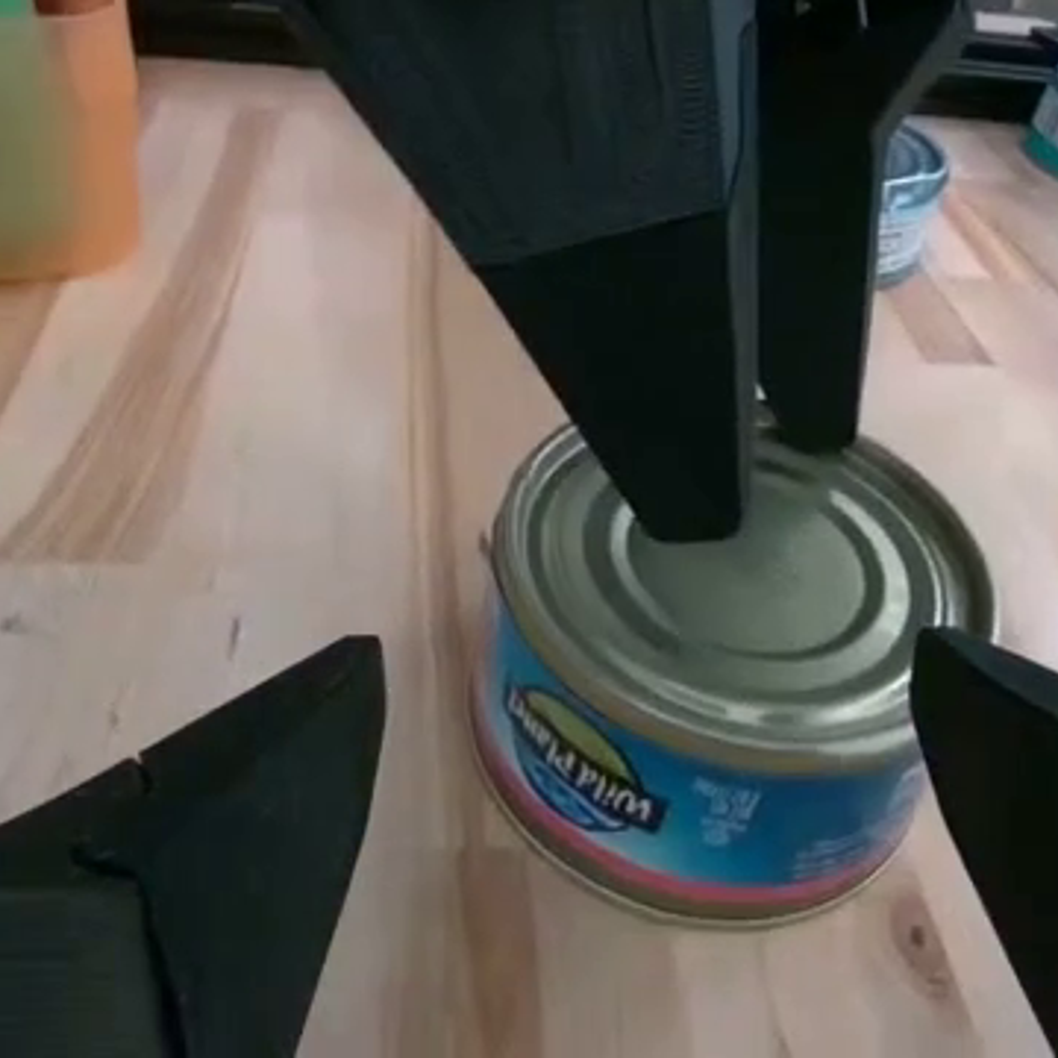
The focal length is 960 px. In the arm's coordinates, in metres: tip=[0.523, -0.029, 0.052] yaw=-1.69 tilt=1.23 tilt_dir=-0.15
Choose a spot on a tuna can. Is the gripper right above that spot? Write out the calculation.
Tuna can: at (697, 753)
Going straight down, the gripper lands at: (641, 832)
Gap right in the picture ≈ 0.007 m
Gap up in the picture ≈ 0.003 m
Picture right, in the arm's axes = (cos(yaw), sin(yaw)) = (cos(-1.69), sin(-1.69)) = (-0.119, -0.993)
Picture up, in the arm's axes = (-sin(yaw), cos(yaw)) = (0.993, -0.119)
Move = gap right × picture right + gap up × picture up = 0.007 × (-0.119, -0.993) + 0.003 × (0.993, -0.119) = (0.002, -0.007) m
Goal = tip + move = (0.523, -0.029) + (0.002, -0.007) = (0.525, -0.036) m
Length of the move = √(0.002² + (-0.007)²) = 0.007 m
Lined up (within 0.02 m)? 0.007 < 0.02, so yes
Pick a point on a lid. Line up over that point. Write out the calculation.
Lid: at (733, 642)
Going straight down, the gripper lands at: (641, 832)
Gap right in the picture ≈ 0.013 m
Gap up in the picture ≈ 0.022 m
Picture right, in the arm's axes = (cos(yaw), sin(yaw)) = (cos(-1.69), sin(-1.69)) = (-0.119, -0.993)
Picture up, in the arm's axes = (-sin(yaw), cos(yaw)) = (0.993, -0.119)
Move = gap right × picture right + gap up × picture up = 0.013 × (-0.119, -0.993) + 0.022 × (0.993, -0.119) = (0.020, -0.016) m
Goal = tip + move = (0.523, -0.029) + (0.020, -0.016) = (0.543, -0.045) m
Length of the move = √(0.020² + (-0.016)²) = 0.026 m
Lined up before the move (within 0.02 m)? 0.026 ≥ 0.02, so no
